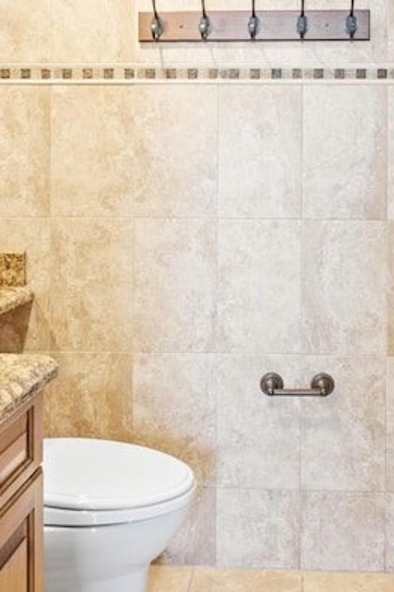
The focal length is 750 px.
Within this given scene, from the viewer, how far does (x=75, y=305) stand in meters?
2.42

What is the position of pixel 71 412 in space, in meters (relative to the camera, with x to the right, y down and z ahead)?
(-0.38, 0.34, 2.48)

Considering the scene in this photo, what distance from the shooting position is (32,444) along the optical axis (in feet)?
4.73

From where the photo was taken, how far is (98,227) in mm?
2367

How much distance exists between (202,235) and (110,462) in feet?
2.29

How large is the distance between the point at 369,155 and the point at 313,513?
1.11 metres

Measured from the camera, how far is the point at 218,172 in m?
2.28

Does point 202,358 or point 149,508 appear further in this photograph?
point 202,358

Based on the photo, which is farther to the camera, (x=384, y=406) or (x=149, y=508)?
(x=384, y=406)

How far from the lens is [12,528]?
136cm

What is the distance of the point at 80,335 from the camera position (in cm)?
244

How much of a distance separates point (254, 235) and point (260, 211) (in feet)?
0.25

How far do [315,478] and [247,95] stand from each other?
1194 millimetres

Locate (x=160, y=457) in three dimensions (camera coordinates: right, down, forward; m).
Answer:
(-0.09, 0.41, 2.08)

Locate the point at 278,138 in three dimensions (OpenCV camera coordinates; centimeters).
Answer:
(25, -48, 224)

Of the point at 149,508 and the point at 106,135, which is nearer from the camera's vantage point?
the point at 149,508

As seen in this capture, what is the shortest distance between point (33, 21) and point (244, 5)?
0.66 m

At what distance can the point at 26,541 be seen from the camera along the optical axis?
1.43 m

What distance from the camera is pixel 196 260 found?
92.0 inches

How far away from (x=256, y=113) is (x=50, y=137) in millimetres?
649

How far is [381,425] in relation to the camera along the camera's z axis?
92.4 inches
